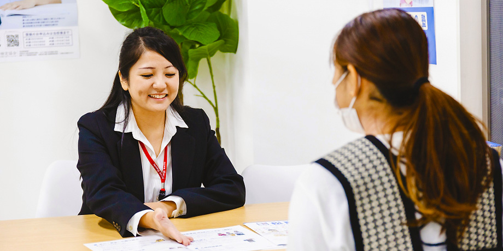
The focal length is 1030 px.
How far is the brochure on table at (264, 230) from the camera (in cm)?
258.6
